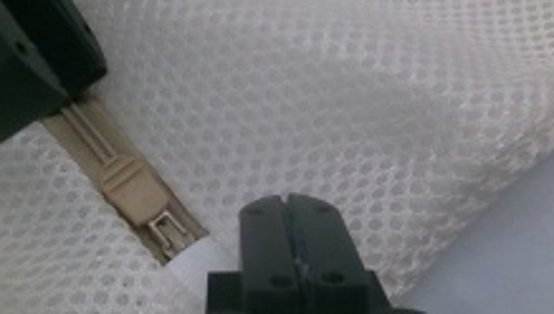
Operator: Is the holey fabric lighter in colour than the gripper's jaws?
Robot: Yes, it is lighter.
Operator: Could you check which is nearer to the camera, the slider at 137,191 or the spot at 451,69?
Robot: the slider at 137,191
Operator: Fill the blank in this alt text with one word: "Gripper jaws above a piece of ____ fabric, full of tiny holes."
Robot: Mesh
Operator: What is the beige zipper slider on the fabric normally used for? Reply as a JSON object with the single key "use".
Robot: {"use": "opening and closing a zipper"}
